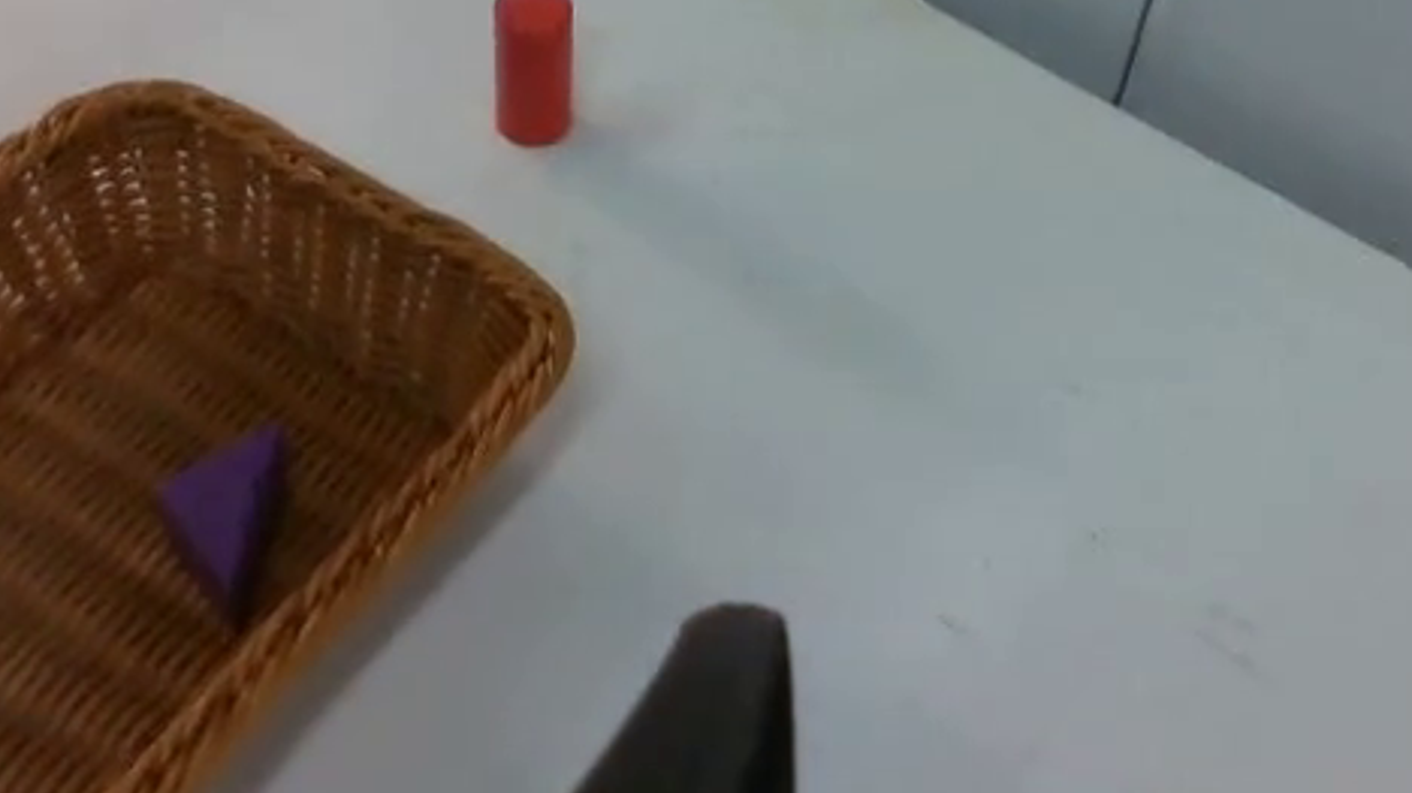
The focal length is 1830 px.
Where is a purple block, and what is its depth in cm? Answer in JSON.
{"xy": [227, 499], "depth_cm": 54.5}
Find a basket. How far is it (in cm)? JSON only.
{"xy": [155, 278], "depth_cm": 64.1}
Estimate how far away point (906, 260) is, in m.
0.707
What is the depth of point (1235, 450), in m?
0.665
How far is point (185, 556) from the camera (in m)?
0.554
